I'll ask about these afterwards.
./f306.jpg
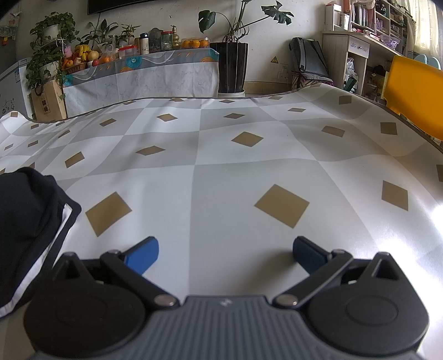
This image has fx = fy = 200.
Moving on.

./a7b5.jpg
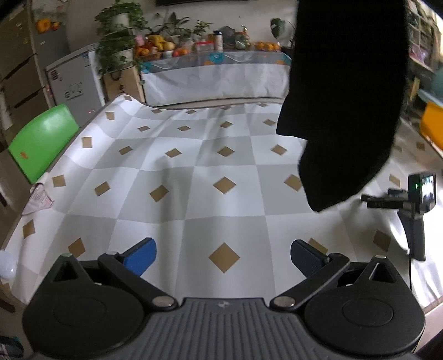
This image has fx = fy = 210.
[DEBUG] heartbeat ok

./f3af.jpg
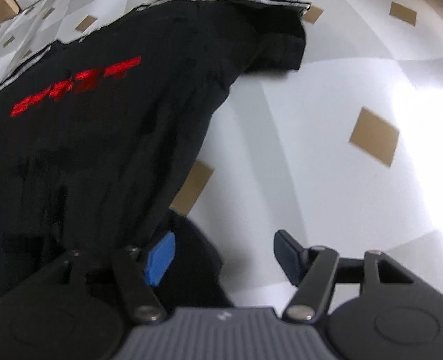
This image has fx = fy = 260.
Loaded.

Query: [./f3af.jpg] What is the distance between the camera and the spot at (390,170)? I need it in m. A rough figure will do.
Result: 0.2 meters.
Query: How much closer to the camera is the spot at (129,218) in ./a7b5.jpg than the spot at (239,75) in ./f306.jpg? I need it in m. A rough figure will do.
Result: 0.9 meters.
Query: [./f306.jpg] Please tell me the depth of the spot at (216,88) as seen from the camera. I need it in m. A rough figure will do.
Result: 1.4 meters.
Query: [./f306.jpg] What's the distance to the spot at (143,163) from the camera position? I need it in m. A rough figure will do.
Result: 0.3 meters.
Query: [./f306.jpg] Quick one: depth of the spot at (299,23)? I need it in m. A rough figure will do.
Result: 1.3 meters.
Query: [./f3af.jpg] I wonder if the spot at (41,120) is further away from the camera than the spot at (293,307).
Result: Yes.
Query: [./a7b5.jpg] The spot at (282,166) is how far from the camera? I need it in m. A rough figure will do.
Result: 0.5 meters.
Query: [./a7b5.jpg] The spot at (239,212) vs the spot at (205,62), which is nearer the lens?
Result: The spot at (239,212).
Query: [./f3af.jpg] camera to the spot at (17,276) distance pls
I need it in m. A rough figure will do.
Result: 0.2 meters.
